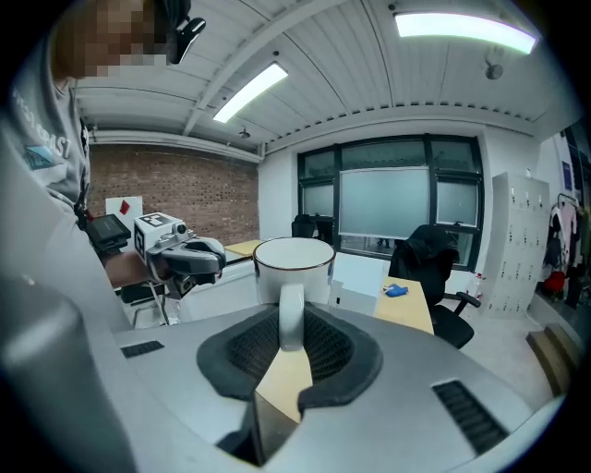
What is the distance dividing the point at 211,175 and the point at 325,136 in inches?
98.67

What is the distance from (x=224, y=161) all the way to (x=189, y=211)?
139.2 cm

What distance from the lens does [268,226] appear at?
3.691 m

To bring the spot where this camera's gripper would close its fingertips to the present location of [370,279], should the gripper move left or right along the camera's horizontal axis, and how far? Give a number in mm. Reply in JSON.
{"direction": "right", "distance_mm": 246}

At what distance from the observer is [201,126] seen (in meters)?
1.971

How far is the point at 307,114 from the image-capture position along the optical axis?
2015mm

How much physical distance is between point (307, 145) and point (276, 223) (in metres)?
1.958

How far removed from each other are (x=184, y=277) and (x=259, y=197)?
378.6 centimetres

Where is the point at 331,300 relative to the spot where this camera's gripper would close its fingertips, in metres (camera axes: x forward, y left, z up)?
(0.310, -0.131, -0.157)

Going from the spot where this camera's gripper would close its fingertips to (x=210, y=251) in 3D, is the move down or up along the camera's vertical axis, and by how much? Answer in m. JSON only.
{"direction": "up", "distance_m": 0.027}

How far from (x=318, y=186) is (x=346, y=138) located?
3.874ft

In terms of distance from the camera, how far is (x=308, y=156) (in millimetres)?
3117

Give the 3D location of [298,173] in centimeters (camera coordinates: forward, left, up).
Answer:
(320.6, -13.2, 150.2)

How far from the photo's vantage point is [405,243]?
0.885 meters

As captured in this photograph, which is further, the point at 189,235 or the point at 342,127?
the point at 342,127

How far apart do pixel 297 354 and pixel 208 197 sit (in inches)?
126.13

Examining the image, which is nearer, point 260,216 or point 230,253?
point 230,253

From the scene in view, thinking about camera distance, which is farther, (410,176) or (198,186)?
(198,186)

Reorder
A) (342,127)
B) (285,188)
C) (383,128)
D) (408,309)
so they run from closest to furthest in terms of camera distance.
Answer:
(408,309) < (383,128) < (342,127) < (285,188)

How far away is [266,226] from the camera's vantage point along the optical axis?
3.730m

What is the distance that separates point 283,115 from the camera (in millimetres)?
2036

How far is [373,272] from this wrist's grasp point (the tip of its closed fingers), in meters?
0.435

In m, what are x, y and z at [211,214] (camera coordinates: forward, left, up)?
(2.800, 1.805, 0.453)

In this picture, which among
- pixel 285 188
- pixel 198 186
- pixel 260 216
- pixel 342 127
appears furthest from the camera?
pixel 260 216

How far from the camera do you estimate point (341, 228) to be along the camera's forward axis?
2.865 m

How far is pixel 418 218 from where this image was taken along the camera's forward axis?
196.3cm

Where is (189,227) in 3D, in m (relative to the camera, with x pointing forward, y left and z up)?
(2.470, 2.106, 0.157)
